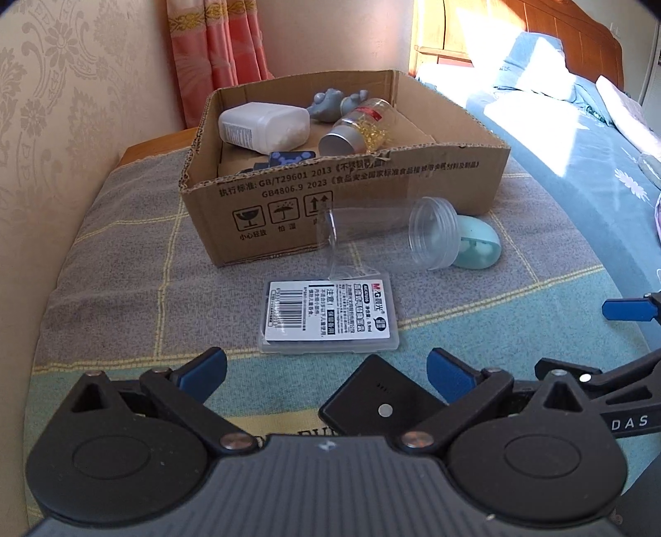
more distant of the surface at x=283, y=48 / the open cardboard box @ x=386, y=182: surface at x=283, y=48
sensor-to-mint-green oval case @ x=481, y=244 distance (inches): 8.5
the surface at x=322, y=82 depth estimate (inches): 13.7
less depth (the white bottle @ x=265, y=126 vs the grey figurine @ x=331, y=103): white bottle
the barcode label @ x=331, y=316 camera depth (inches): 7.6
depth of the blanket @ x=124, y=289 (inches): 8.5
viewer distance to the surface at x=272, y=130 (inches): 10.6
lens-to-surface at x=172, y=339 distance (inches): 7.6
